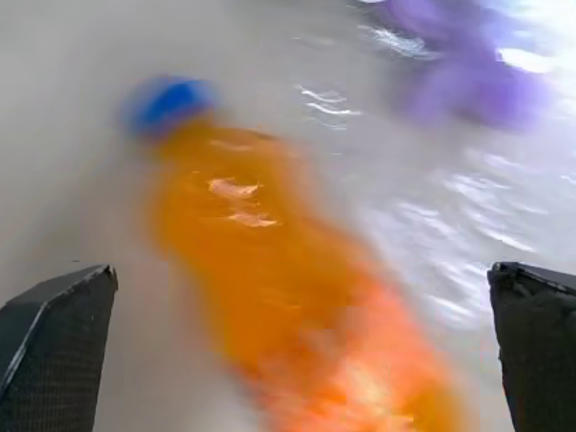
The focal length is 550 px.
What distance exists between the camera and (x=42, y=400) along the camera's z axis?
65 millimetres

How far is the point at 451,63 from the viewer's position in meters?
0.29

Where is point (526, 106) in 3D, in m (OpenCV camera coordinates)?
(0.136, -0.062, 0.327)

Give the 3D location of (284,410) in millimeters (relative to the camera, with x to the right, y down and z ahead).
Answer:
(-1, 61, 172)

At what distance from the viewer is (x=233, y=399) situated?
0.541ft

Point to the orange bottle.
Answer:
[292,325]

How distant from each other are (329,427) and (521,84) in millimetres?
242

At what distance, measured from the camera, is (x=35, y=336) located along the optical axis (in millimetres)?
66

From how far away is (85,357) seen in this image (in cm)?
8.1

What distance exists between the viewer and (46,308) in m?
0.07

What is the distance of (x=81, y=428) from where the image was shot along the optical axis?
3.02 inches

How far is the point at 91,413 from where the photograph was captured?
0.267 feet
